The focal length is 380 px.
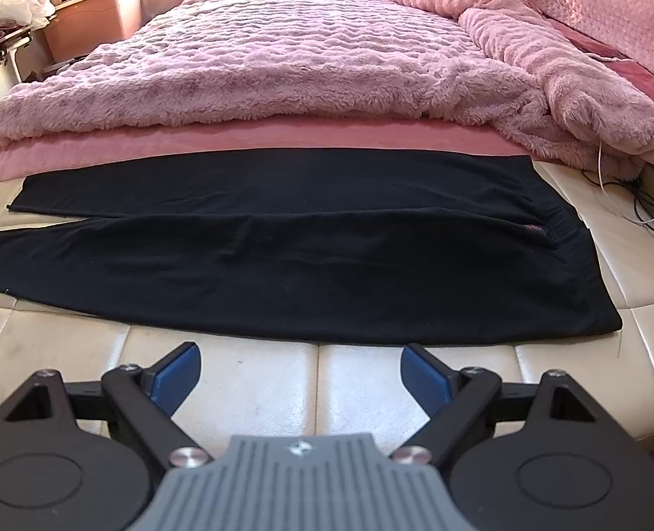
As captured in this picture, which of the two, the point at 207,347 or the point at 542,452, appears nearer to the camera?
the point at 542,452

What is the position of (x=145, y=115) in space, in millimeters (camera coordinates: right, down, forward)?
(-334, -279, 607)

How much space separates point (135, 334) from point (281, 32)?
3.012ft

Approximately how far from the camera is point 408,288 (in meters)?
0.39

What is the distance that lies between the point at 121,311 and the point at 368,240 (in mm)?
285

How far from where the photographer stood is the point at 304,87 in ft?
1.98

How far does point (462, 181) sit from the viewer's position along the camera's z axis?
516mm

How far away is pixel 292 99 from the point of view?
60.5 centimetres

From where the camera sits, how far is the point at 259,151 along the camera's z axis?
0.58 metres

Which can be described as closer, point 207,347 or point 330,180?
point 207,347

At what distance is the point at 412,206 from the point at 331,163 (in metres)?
0.15

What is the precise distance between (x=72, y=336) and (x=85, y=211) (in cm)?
22.9

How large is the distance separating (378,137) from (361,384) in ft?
1.44

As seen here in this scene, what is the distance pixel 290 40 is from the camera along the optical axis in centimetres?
83.8

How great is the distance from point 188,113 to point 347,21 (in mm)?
794

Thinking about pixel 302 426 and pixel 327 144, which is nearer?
pixel 302 426

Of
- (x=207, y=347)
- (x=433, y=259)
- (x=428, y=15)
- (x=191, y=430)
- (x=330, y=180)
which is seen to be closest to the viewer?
(x=191, y=430)

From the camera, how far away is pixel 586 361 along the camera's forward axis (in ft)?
1.07

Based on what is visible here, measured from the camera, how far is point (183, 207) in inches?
19.06

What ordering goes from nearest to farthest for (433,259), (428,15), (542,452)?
(542,452) < (433,259) < (428,15)

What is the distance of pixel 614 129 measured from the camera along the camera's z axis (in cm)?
45.4

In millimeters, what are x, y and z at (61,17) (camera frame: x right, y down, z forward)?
(-1425, -1359, 1350)

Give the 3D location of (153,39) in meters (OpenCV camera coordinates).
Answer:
(-0.583, -0.778, 1.033)
